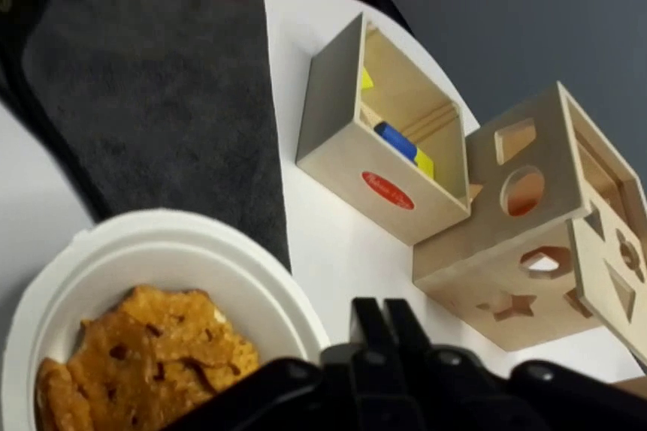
1. In terms of the image's left and right, which way does the grey cloth seen at column 143, row 96 go to reach the wooden box seen at column 414, row 203?
[A] right
[B] left
[A] right
2. Would the gripper, opening to 20 inches, be too small for the wooden box seen at column 414, row 203?
[A] Yes
[B] No
[B] No
3. relative to the grey cloth seen at column 143, row 96, is the wooden box seen at column 414, row 203 down or up in the photo
[A] up
[B] down
[B] down
